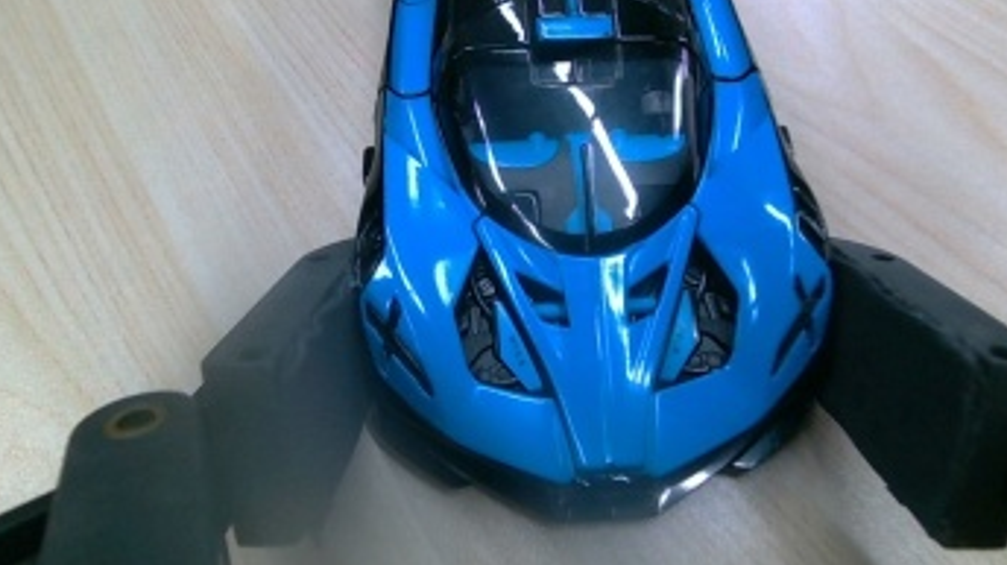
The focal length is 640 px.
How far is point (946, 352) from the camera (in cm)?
6.3
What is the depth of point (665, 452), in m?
0.072
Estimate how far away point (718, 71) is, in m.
0.093
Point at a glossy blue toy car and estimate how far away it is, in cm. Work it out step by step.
Location: (592, 267)
Opposite edges: (364, 204), (815, 204)
Size in the image = 815 - 364 = 451 px
Real size ≈ 5.9 cm
Depth = focal length × real size / size in the image = 640 × 5.9 / 451 = 8.4 cm
